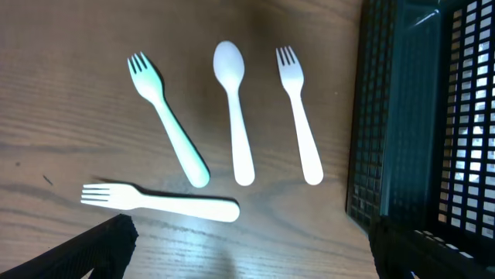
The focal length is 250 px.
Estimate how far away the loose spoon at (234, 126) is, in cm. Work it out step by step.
Actual size: about 16.0 cm
Edges: (226, 41), (240, 184)
Size in the image = sqrt((240 - 226)^2 + (184 - 41)^2) = 144 px
Distance = focal length * actual size / size in the image = 250 * 16.0 / 144 = 27.8 cm
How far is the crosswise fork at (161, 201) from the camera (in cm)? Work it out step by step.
Actual size: about 16.7 cm
Edges: (82, 192), (238, 210)
Size in the image = sqrt((238 - 82)^2 + (210 - 192)^2) = 157 px
Distance = focal length * actual size / size in the image = 250 * 16.7 / 157 = 26.6 cm
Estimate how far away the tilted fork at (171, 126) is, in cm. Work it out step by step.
Actual size: about 16.0 cm
Edges: (133, 55), (204, 185)
Size in the image = sqrt((204 - 133)^2 + (185 - 55)^2) = 148 px
Distance = focal length * actual size / size in the image = 250 * 16.0 / 148 = 27.0 cm
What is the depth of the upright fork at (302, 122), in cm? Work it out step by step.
Actual size: about 16.1 cm
Edges: (284, 46), (317, 183)
Size in the image = sqrt((317 - 284)^2 + (183 - 46)^2) = 141 px
Distance = focal length * actual size / size in the image = 250 * 16.1 / 141 = 28.5 cm
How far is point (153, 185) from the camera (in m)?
0.271
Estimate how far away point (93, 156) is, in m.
0.265
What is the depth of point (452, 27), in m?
0.287
